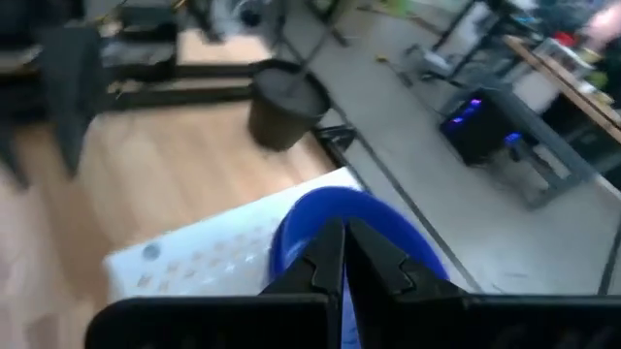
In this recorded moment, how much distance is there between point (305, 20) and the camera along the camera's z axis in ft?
10.05

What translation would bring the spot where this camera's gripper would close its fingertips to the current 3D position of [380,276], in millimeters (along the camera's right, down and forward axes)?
(3, 2, -45)

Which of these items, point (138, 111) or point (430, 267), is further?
point (138, 111)

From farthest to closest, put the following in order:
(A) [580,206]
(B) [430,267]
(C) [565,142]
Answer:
(A) [580,206], (C) [565,142], (B) [430,267]

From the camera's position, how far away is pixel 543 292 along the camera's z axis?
2091mm

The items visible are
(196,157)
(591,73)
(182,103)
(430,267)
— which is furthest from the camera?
(591,73)

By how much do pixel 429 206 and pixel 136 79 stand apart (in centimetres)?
210.1

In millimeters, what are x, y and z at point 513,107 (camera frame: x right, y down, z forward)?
(1609, -552, 2529)

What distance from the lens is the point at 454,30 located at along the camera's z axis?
367.0 centimetres

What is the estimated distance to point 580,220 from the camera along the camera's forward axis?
3094 mm

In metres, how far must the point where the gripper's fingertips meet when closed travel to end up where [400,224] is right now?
0.13

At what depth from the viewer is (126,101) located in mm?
408

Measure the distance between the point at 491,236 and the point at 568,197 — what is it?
5.952 ft

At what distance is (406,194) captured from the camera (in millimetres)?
2061

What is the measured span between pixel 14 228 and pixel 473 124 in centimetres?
293.0

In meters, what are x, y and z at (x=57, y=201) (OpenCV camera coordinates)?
(-0.258, 0.026, 0.311)

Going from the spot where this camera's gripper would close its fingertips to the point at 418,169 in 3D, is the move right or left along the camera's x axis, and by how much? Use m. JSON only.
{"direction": "right", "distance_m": 0.755}

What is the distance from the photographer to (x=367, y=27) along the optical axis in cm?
374.7

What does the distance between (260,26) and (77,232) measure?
1.85 m

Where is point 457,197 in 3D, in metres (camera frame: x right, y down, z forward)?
(1.060, 0.165, 2.338)

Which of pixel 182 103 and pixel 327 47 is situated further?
pixel 327 47

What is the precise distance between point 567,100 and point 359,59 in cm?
180.7

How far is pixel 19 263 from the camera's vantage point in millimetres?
268

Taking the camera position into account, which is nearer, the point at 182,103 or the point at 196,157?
the point at 196,157

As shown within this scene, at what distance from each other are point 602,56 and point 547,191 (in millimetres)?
1115

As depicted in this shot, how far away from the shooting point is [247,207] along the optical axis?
0.24 meters

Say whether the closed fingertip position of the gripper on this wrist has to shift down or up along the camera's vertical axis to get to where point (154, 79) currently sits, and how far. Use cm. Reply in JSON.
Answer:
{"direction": "up", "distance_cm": 8.9}
